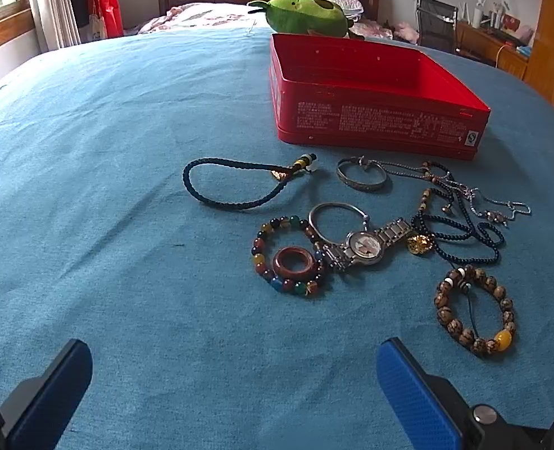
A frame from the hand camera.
[request] Estimate depth: point (x=75, y=179).
[reply] Approx. 29.8 centimeters.
[request] What's the distance to point (x=246, y=43) from the camera position?
[reply] Approx. 65.1 centimeters.
[request] Tell me the distance between the camera and point (x=463, y=287).
[reply] Approx. 23.4 centimeters.
[request] I'd like to know which is nearer the camera: point (x=240, y=82) or point (x=238, y=13).
[reply] Point (x=240, y=82).
[request] How much larger is the depth of point (x=450, y=9) than that of point (x=499, y=175)?
[reply] Approx. 139.0 centimeters.
[request] Please give distance of point (x=246, y=43) from point (x=238, y=13).
[reply] Approx. 189.1 centimeters.
